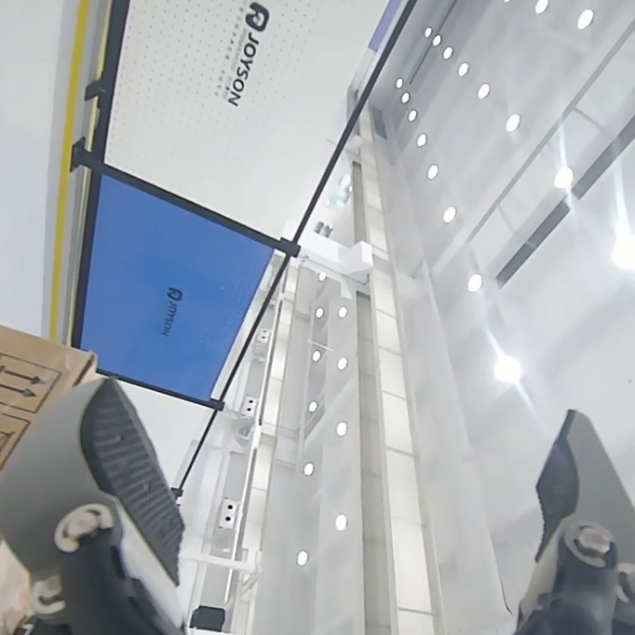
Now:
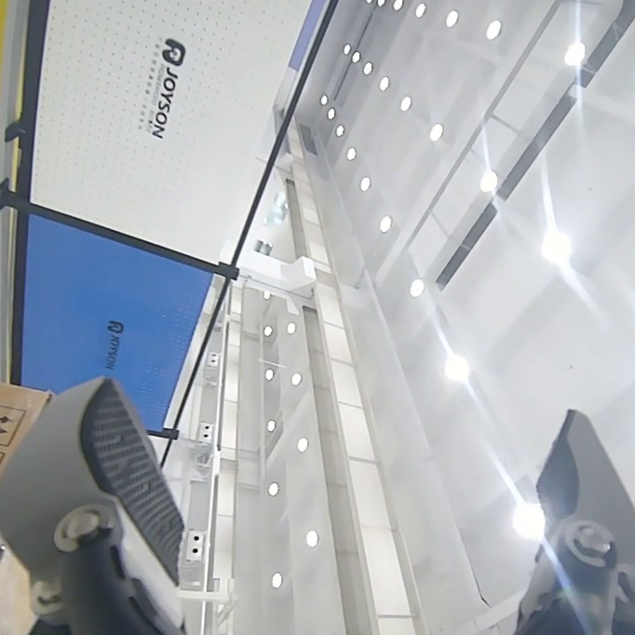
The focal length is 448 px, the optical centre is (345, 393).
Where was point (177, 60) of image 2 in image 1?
[260, 26]
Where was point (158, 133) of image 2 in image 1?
[234, 101]
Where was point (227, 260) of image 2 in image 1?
[289, 236]
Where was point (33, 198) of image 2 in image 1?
[107, 159]
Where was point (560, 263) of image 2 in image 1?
[632, 269]
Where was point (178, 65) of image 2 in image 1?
[260, 31]
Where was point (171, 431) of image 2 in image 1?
[217, 402]
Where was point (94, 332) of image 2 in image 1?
[152, 298]
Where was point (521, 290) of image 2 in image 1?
[587, 294]
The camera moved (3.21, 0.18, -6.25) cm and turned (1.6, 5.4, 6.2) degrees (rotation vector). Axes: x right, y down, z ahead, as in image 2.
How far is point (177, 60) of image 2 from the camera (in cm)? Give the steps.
Match in image 1: (260, 26)
Lens distortion: too large to triangulate
Estimated depth ≈ 182.2 cm
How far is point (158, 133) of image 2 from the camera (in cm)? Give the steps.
Match in image 1: (234, 101)
Lens distortion: too large to triangulate
Estimated depth ≈ 199.4 cm
